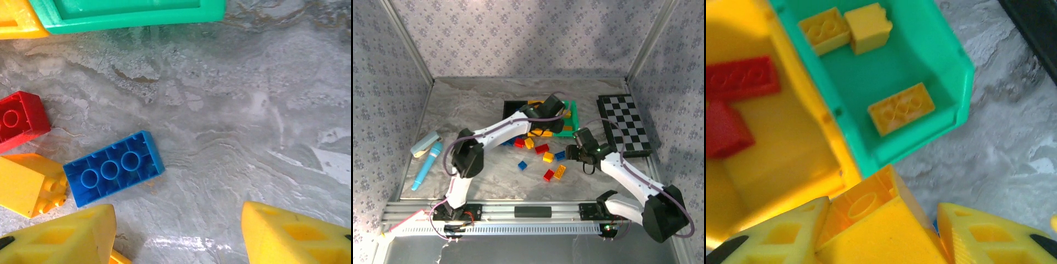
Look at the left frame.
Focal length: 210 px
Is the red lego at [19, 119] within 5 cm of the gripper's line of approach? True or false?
False.
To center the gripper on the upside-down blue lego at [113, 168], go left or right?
Left.
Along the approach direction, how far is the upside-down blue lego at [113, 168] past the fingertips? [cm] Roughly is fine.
6 cm.
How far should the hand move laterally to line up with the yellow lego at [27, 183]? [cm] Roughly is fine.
Left: 10 cm.
